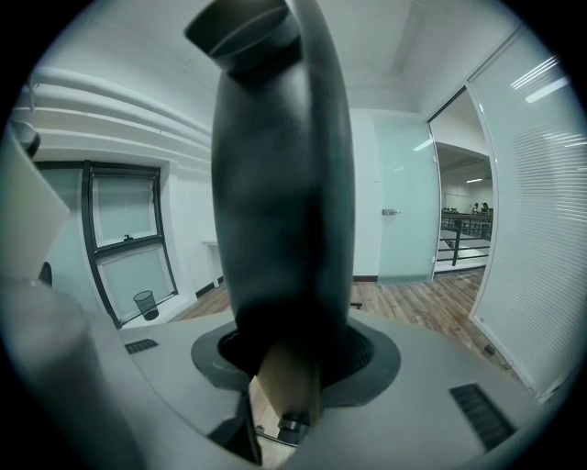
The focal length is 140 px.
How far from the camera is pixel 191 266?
1570 millimetres

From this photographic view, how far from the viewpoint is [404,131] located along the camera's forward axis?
4.325ft

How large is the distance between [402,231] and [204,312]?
105.41 inches

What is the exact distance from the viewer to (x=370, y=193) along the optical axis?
5.316 feet

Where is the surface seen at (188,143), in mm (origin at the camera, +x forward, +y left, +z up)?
(1278, 1314, 1137)

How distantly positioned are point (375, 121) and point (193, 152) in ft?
8.237

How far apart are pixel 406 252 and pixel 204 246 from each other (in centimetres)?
285.3

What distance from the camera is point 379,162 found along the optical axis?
1511 millimetres

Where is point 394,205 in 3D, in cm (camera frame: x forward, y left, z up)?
(154.8, -129.2, 39.4)

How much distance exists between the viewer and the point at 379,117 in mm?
1381

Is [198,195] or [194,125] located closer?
[194,125]

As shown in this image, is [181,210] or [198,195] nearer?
[181,210]

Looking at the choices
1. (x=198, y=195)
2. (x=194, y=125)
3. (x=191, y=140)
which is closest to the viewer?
(x=194, y=125)

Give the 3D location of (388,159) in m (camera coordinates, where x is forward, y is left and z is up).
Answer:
(1.464, -1.211, 0.988)

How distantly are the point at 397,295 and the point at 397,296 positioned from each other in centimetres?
4.3

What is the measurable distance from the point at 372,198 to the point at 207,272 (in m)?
2.552

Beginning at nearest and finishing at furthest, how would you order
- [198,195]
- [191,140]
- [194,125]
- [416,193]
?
[194,125] < [191,140] < [416,193] < [198,195]

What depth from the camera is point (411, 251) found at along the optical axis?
1573mm

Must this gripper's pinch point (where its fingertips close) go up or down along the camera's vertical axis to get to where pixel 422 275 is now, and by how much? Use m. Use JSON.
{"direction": "down", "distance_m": 0.538}

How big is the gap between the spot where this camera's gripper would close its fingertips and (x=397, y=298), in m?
1.912

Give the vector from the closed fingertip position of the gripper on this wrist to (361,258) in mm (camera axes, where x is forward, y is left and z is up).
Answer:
(1701, -938, -264)

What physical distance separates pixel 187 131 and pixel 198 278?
1847mm

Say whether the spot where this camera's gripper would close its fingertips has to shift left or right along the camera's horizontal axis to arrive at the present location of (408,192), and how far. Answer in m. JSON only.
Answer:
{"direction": "right", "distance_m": 1.483}

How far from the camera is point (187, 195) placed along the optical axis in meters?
1.500

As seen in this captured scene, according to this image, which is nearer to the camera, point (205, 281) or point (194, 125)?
point (194, 125)

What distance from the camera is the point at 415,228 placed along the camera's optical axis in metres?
1.511

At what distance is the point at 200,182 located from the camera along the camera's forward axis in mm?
1691
